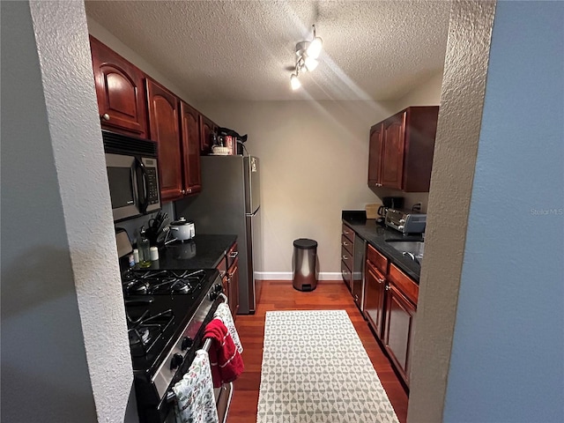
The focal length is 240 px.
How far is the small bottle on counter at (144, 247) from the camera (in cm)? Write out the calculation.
Opposite edges: (141, 226), (146, 263)
Actual size ≈ 28.1 cm
Apparent size = sqrt((146 - 141)^2 + (263 - 226)^2) = 37 px
Depth = focal length * actual size / apparent size = 240 * 28.1 / 37 = 182.3 cm
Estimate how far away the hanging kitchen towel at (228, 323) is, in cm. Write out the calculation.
Opposite edges: (220, 302), (241, 354)
Actual size ≈ 30.8 cm
Apparent size = sqrt((241 - 220)^2 + (354 - 302)^2) = 56 px
Depth = focal length * actual size / apparent size = 240 * 30.8 / 56 = 132.0 cm
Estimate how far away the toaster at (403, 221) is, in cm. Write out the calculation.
Opposite edges: (385, 219), (425, 225)
Actual size ≈ 39.4 cm
Apparent size = sqrt((425 - 385)^2 + (225 - 219)^2) = 40 px
Depth = focal length * actual size / apparent size = 240 * 39.4 / 40 = 236.4 cm
